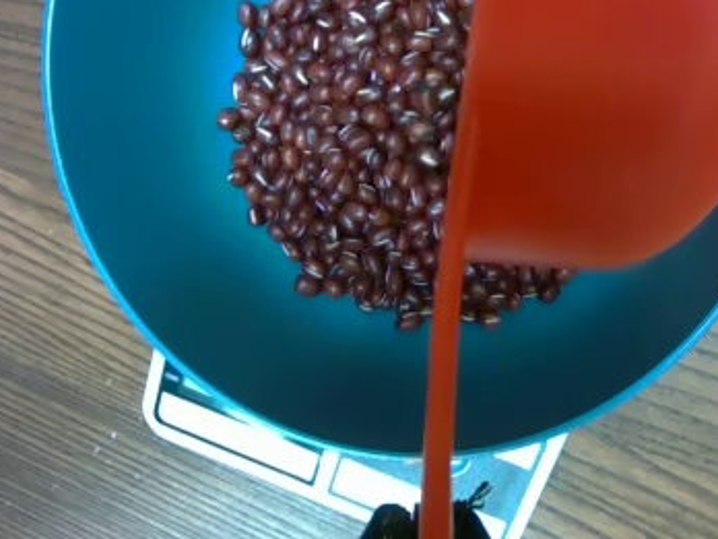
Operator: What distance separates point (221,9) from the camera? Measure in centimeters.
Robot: ~20.5 centimeters
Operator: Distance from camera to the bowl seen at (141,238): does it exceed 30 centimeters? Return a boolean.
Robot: false
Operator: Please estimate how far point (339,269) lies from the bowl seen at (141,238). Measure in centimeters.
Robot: ~5.7 centimeters
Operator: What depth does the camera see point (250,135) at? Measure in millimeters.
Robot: ~212 millimeters
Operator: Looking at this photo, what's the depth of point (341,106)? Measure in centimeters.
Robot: ~19.7 centimeters
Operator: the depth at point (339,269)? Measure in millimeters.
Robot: ~206 millimeters
